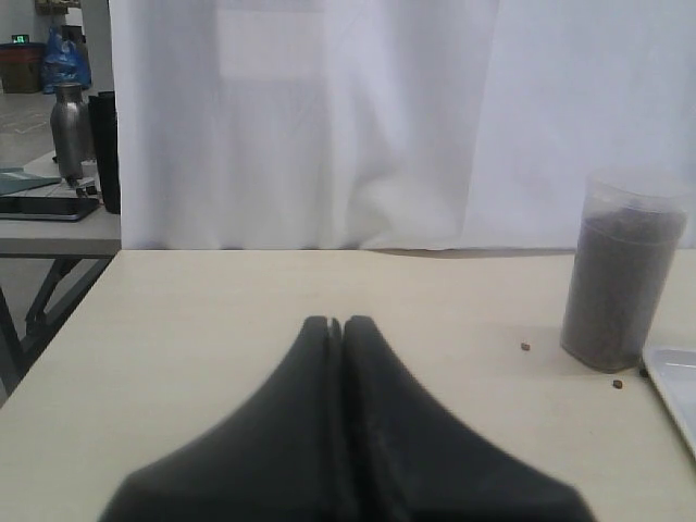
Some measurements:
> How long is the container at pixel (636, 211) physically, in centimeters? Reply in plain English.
At its longest, the container at pixel (636, 211) measures roughly 18.6 cm.
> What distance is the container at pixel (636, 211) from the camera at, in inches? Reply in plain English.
The container at pixel (636, 211) is at a depth of 17.3 in.
